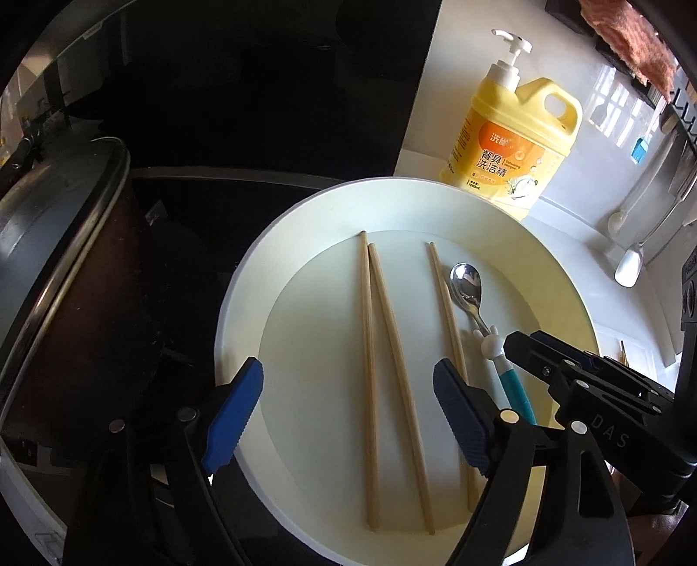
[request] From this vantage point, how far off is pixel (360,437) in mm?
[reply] approximately 153 mm
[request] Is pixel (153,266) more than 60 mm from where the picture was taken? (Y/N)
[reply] Y
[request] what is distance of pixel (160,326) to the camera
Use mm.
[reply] approximately 121 mm
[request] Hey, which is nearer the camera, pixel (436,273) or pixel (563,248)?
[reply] pixel (436,273)
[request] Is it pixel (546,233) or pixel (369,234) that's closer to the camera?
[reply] pixel (369,234)
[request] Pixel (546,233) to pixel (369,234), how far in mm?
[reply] approximately 336 mm
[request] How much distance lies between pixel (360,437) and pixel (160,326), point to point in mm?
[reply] approximately 138 mm
